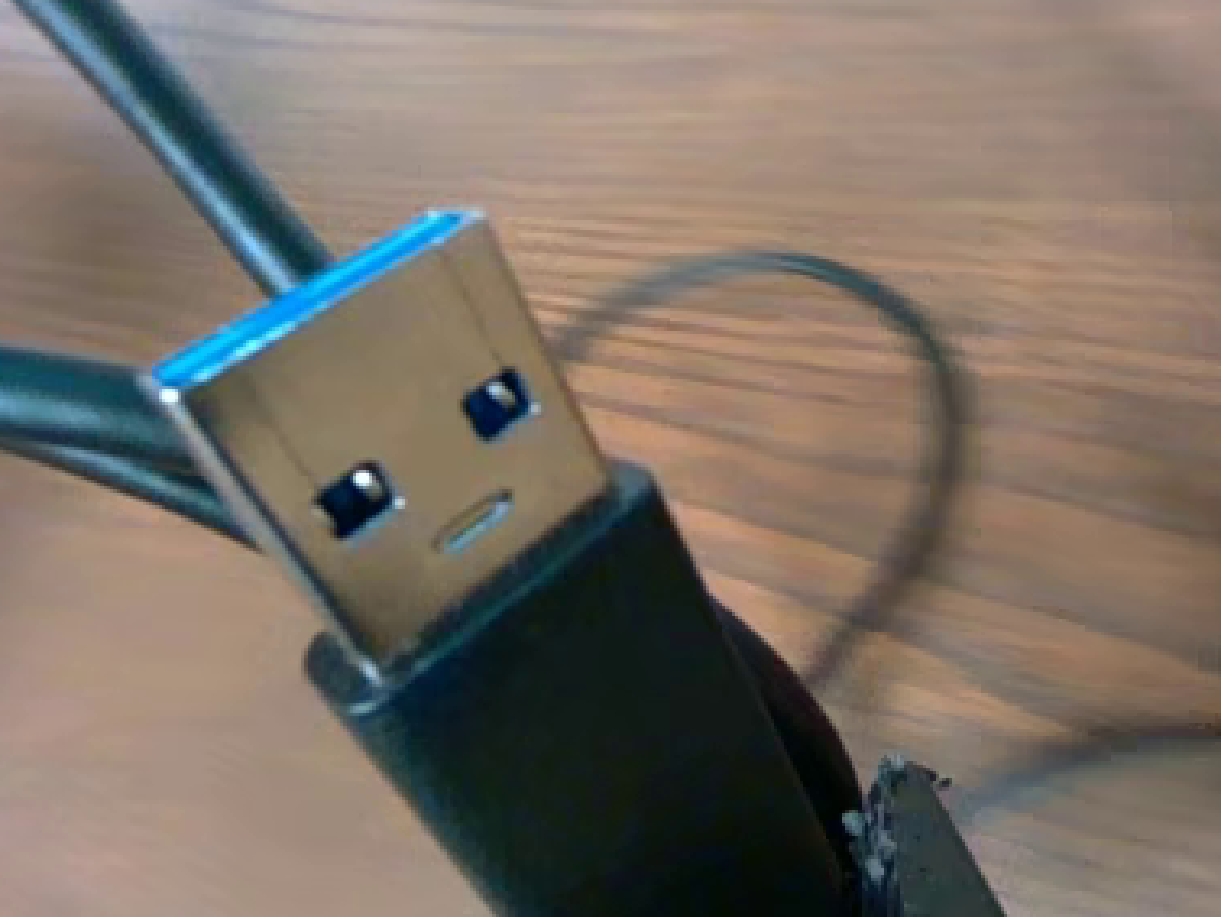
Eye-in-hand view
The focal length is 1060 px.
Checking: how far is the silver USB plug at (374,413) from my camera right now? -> around 0.069 meters
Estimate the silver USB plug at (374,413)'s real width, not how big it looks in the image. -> around 0.023 meters
